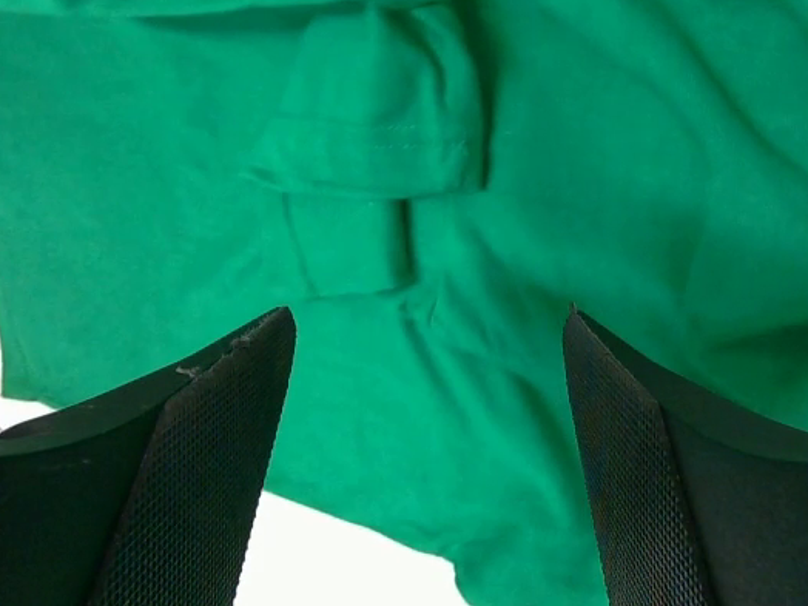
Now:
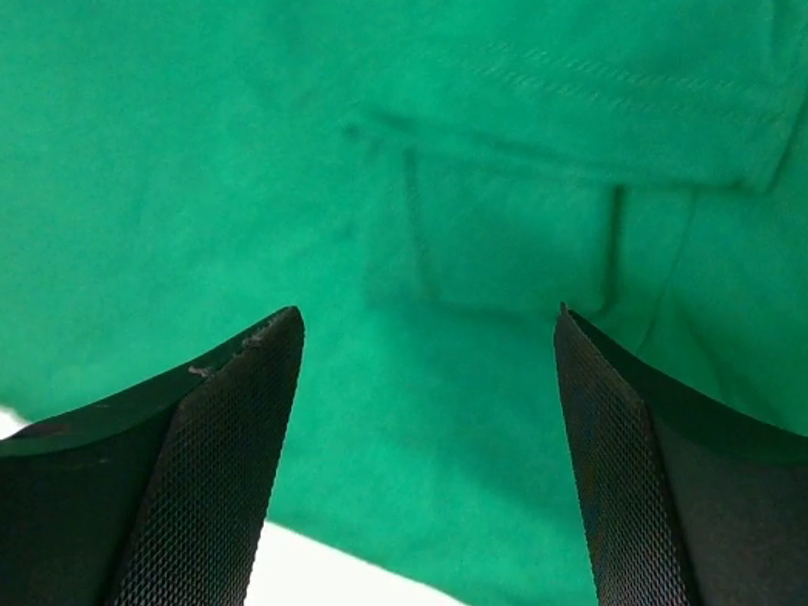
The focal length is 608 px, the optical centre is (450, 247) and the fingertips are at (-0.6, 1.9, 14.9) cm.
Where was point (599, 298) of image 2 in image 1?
[394, 271]
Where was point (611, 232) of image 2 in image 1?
[395, 230]
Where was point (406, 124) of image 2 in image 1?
[277, 176]
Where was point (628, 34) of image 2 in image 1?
[360, 100]
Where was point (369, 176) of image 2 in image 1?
[265, 212]
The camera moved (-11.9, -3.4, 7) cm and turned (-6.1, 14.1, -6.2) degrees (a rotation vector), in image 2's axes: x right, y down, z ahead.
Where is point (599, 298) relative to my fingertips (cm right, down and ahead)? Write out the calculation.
In image 1: (394, 271)
Lens distortion: small
With the camera's turn undone = (394, 271) rotated by (6.1, -14.1, 6.2) degrees = (237, 191)
Shift in x = 237 - 599 = -362 px
Pixels from centre = 237 - 450 = -213 px
Depth = (focal length * move right - pixels from centre * move ahead) / shift = (608 * (-11.9) - (-213) * 7) / (-362) = (-7235.2 - (-1491)) / (-362) = -5744.2 / (-362) = 15.9 cm
Right of the camera = (x - centre x) * depth / focal length = (599 - 450) * 15.9 / 608 = 3.9 cm
Down from the camera = (y - centre y) * depth / focal length = (298 - 247) * 15.9 / 608 = 1.3 cm
Offset = (right, down, depth) - fingertips = (3.9, 1.3, 15.9) - (-0.6, 1.9, 14.9) = (4.5, -0.6, 1.0) cm
Between the fingers? maybe
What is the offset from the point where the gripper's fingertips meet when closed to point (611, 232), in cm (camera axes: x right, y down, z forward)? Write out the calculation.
In image 1: (395, 230)
Lens distortion: small
With the camera's turn undone = (395, 230) rotated by (6.1, -14.1, 6.2) degrees = (242, 147)
Shift in x = 242 - 611 = -369 px
Pixels from centre = 242 - 450 = -208 px
Depth = (focal length * move right - pixels from centre * move ahead) / shift = (608 * (-11.9) - (-208) * 7) / (-369) = (-7235.2 - (-1456)) / (-369) = -5779.2 / (-369) = 15.7 cm
Right of the camera = (x - centre x) * depth / focal length = (611 - 450) * 15.7 / 608 = 4.2 cm
Down from the camera = (y - centre y) * depth / focal length = (232 - 247) * 15.7 / 608 = -0.4 cm
Offset = (right, down, depth) - fingertips = (4.2, -0.4, 15.7) - (-0.6, 1.9, 14.9) = (4.8, -2.3, 0.8) cm
Between the fingers? no
